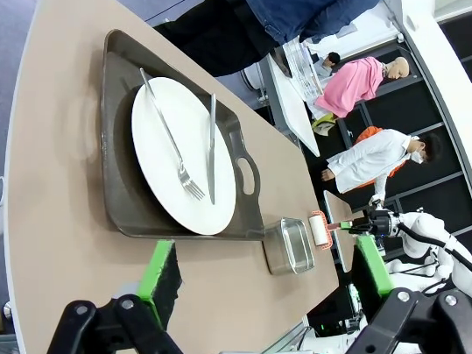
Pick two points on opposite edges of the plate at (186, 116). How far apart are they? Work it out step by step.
Physical span ≈ 24.9 cm
Opposite edges: (150, 79), (216, 233)
Span in pixels = √((216 - 150)² + (233 - 79)²) = 168 px
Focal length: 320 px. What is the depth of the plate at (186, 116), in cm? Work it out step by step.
Distance from the camera = focal length · physical span / span in pixels = 320 · 24.9 / 168 = 47.4 cm
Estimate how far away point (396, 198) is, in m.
4.359
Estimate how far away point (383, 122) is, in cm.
451.5
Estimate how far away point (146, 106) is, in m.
0.415
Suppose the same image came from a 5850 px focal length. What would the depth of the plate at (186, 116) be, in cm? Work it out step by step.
Distance from the camera = focal length · physical span / span in pixels = 5850 · 24.9 / 168 = 867.1 cm
